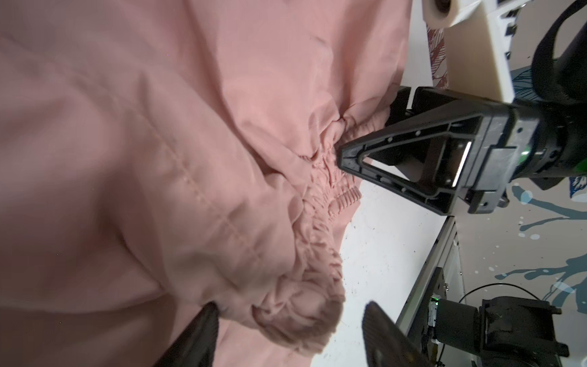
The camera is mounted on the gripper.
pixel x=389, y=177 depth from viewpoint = 15.0 cm
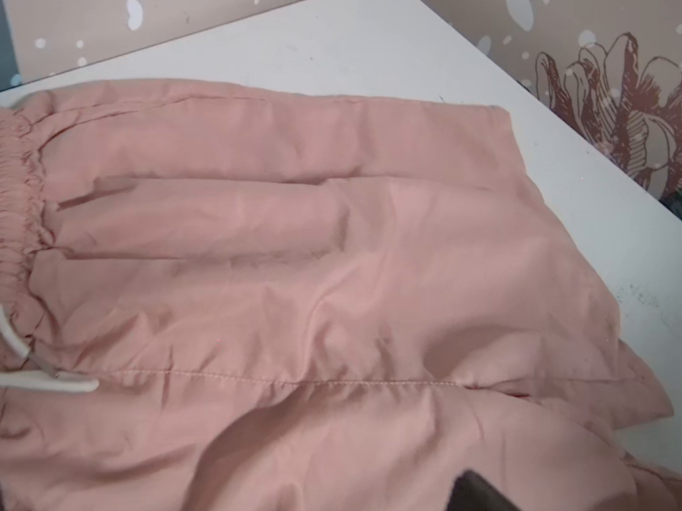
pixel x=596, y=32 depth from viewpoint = 61.9 cm
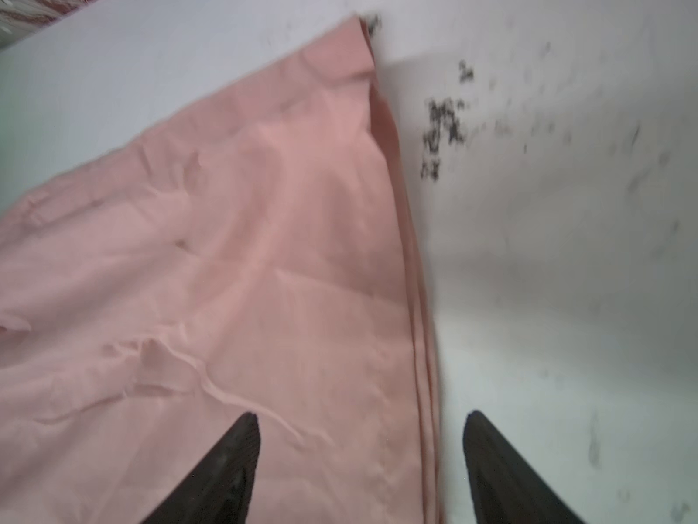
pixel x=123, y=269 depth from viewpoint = 21.7 cm
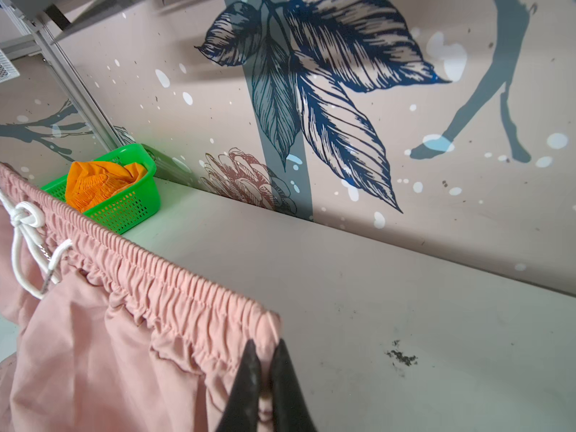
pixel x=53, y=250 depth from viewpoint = 22.0 cm
